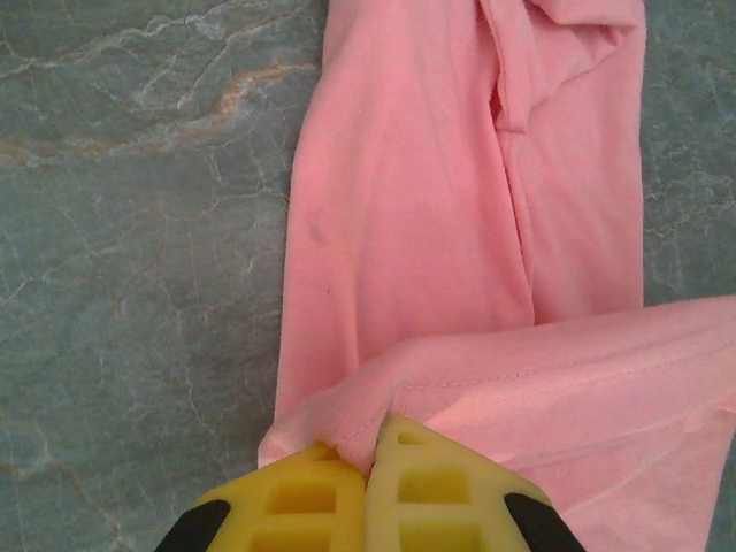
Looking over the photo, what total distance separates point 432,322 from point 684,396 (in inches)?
3.24

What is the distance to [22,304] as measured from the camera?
0.146 meters

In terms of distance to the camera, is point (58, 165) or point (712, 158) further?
point (712, 158)

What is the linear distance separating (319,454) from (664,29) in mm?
279

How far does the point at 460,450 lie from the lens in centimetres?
7.6

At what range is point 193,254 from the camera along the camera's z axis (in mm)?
162

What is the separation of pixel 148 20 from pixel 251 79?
0.132ft

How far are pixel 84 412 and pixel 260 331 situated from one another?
6.3 cm

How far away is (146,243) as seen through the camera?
0.516 ft

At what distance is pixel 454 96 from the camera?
17.6 cm

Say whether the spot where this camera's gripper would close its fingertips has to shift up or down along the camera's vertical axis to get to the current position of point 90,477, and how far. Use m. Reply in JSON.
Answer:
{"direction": "down", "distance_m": 0.032}

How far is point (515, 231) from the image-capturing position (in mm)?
187

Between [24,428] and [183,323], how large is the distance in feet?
0.189

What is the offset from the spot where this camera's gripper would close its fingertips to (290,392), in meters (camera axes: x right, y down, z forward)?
(-0.027, 0.007, 0.070)

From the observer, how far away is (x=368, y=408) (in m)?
0.092

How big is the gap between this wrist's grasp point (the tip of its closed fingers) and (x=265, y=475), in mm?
28

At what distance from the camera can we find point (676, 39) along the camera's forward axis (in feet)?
0.776

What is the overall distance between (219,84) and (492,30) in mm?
108

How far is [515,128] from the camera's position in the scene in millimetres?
182

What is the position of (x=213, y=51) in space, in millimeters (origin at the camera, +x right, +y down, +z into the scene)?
(-56, -84, 168)

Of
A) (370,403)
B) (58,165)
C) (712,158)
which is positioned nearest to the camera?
(370,403)

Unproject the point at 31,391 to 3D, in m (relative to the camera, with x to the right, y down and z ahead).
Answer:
(-0.107, 0.037, 0.145)

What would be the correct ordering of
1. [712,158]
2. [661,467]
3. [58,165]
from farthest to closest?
[712,158] → [661,467] → [58,165]

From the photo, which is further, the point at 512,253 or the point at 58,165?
the point at 512,253

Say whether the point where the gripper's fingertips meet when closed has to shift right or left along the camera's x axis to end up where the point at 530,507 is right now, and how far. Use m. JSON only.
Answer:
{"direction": "right", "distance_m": 0.021}

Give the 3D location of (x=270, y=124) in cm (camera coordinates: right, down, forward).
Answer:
(-3.5, -5.8, 17.2)

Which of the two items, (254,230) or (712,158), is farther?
(712,158)
